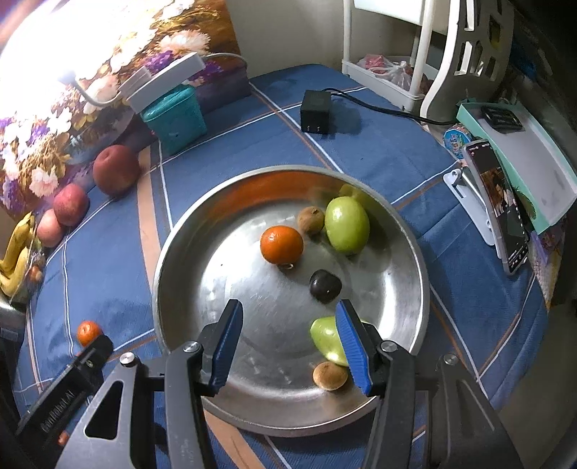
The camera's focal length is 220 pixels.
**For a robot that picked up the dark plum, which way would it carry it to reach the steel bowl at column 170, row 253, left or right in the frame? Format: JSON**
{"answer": "left"}

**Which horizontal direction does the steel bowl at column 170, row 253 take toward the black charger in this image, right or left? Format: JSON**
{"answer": "right"}

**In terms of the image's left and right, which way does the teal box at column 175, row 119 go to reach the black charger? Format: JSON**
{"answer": "right"}

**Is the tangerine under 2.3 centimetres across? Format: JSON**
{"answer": false}

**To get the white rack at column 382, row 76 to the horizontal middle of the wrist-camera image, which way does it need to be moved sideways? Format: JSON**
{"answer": "left"}

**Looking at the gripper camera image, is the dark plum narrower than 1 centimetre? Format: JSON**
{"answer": false}

